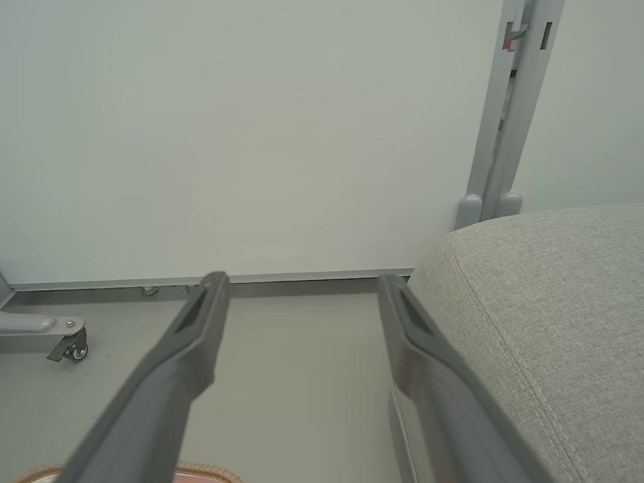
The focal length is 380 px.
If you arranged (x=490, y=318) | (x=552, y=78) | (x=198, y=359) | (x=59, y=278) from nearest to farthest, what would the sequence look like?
(x=198, y=359) < (x=490, y=318) < (x=552, y=78) < (x=59, y=278)

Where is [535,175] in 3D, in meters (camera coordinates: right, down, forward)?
(0.364, -0.113, 0.670)

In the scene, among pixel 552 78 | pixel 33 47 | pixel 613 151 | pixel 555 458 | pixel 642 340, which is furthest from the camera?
pixel 613 151

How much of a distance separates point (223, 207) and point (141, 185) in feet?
0.488

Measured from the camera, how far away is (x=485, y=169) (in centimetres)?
65.8

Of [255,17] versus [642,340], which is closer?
[642,340]

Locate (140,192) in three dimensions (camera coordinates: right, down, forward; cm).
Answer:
(-32.3, -8.7, 64.2)

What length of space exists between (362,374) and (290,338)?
0.504 ft

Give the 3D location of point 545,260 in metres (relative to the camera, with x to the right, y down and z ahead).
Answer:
(0.191, 0.017, 0.334)

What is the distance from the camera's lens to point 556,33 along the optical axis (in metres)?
0.548

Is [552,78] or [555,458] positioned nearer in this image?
[555,458]

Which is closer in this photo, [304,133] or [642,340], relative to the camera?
[642,340]

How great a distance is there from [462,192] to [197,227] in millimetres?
485

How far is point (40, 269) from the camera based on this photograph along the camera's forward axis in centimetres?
72.2

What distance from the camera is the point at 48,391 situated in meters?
0.613

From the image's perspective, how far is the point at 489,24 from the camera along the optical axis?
54.0cm

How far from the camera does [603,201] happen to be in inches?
27.65

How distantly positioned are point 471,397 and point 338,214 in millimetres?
624

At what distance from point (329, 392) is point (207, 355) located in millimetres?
579

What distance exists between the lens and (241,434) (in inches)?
21.81

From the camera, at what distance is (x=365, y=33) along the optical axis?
1.746ft

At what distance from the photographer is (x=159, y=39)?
1.685 feet

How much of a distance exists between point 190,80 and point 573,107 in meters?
0.588
